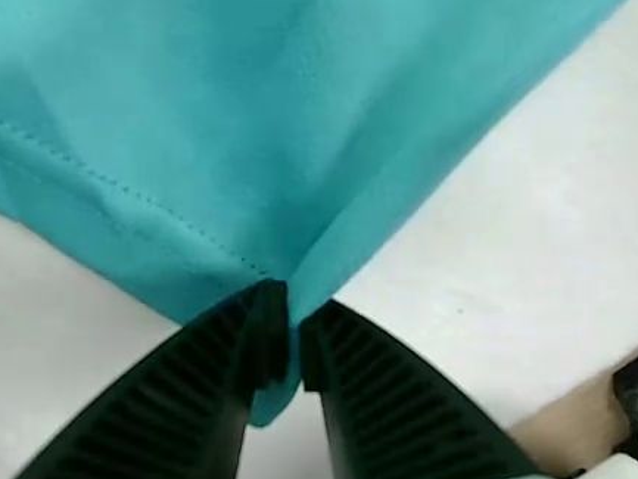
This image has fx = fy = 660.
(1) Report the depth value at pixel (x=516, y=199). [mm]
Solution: 143 millimetres.
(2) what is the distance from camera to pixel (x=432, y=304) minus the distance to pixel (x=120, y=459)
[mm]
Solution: 70 millimetres.
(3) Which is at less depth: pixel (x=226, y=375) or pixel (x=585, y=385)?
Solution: Pixel (x=226, y=375).
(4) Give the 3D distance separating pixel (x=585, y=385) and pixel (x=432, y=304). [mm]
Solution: 50 millimetres.
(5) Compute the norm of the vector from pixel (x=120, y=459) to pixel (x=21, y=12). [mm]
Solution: 79 millimetres.
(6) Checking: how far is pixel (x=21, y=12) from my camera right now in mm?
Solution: 117 millimetres.
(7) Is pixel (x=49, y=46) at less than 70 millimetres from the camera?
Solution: No.
